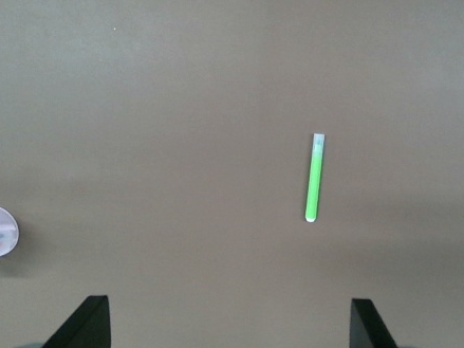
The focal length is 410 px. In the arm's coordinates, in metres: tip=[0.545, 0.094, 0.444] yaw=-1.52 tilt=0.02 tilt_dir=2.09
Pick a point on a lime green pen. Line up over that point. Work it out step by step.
Lime green pen: at (318, 138)
Where the gripper would land: (256, 161)
Gap right in the image ≈ 0.090 m
Gap up in the image ≈ 0.033 m
Image right, in the arm's axes = (cos(yaw), sin(yaw)) = (cos(-1.52), sin(-1.52)) = (0.051, -0.999)
Image up, in the arm's axes = (-sin(yaw), cos(yaw)) = (0.999, 0.051)
Move = gap right * image right + gap up * image up = 0.090 * (0.051, -0.999) + 0.033 * (0.999, 0.051) = (0.038, -0.088) m
New position = tip + move = (0.545, 0.094) + (0.038, -0.088) = (0.583, 0.006) m
Distance to move = sqrt(0.038^2 + (-0.088)^2) = 0.096 m
Lined up to begin with (within 0.02 m)? 0.096 >= 0.02, so no
